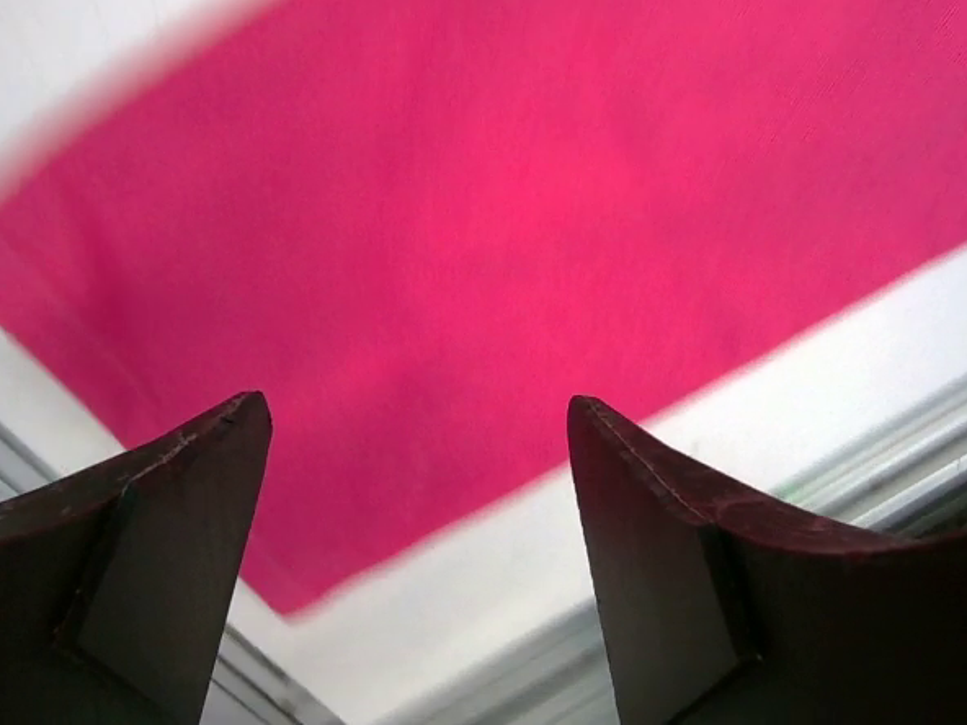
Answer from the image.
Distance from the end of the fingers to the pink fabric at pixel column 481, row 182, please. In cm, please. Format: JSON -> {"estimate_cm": 9.9}
